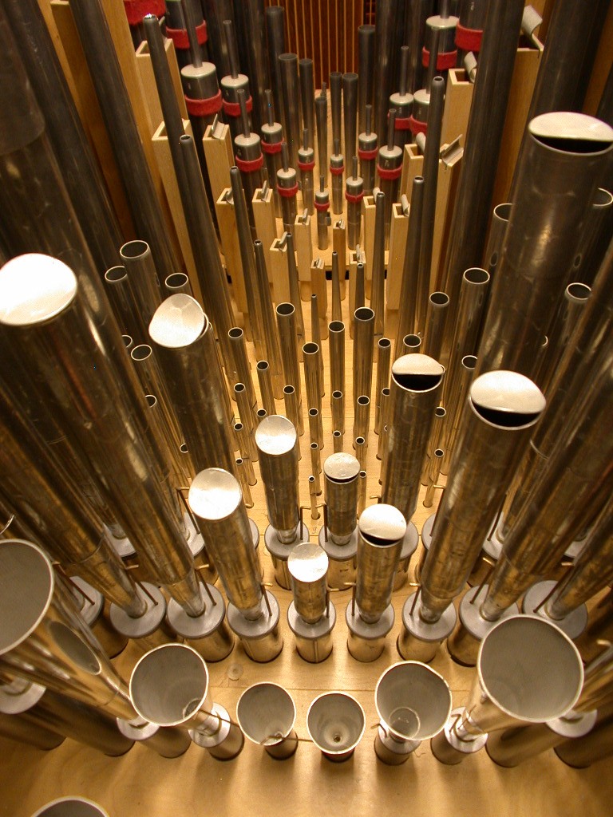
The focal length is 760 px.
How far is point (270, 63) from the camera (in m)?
1.077
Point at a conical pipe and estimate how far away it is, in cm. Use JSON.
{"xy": [478, 479], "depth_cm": 58.1}
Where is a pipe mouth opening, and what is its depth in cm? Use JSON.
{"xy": [169, 684], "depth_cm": 74.4}
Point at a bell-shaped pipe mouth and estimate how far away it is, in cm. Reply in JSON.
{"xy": [530, 669], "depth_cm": 68.3}
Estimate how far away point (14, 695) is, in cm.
68.2
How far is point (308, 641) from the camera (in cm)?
80.0
